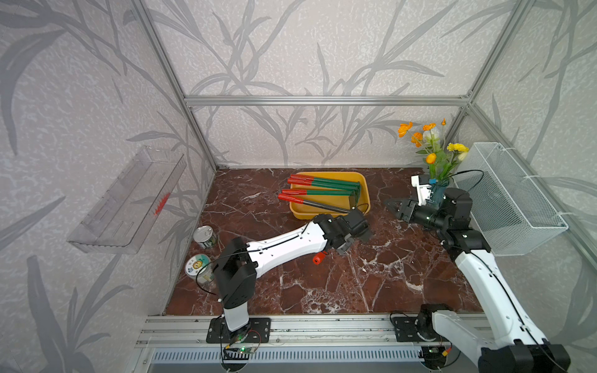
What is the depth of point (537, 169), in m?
0.702
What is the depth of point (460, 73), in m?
0.901
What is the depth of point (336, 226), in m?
0.569
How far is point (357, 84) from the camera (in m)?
0.936
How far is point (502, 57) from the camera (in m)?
0.817
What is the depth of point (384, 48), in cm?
83.6
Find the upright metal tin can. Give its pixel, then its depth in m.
(204, 235), 0.915 m
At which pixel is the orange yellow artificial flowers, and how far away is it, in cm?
(442, 159), 89.0 cm
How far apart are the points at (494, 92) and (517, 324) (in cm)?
81.7
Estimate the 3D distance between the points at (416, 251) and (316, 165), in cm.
64.8
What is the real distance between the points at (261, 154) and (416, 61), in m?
0.811
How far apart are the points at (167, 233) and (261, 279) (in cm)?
40.7
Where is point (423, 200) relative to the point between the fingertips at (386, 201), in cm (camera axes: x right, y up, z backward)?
8.3, 0.9, 7.1
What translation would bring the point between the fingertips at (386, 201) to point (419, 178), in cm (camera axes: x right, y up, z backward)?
7.4, 7.0, 6.9
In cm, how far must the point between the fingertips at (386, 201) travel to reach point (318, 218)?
27.6
